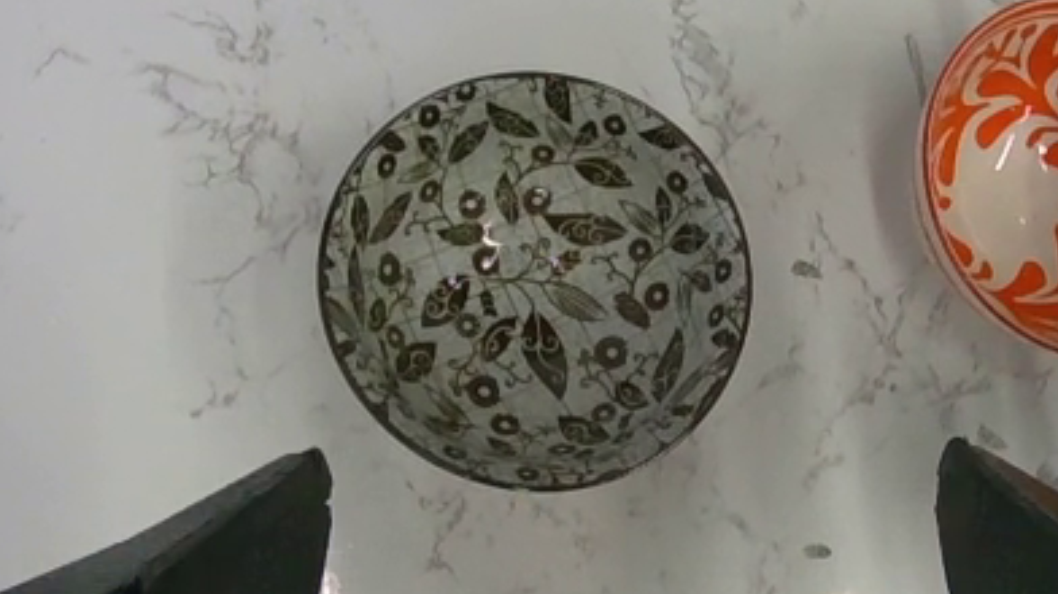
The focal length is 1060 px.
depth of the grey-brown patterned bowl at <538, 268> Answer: The grey-brown patterned bowl at <538, 268> sits about 33.6cm away.
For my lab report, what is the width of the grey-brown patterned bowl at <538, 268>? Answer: 11.6cm wide.
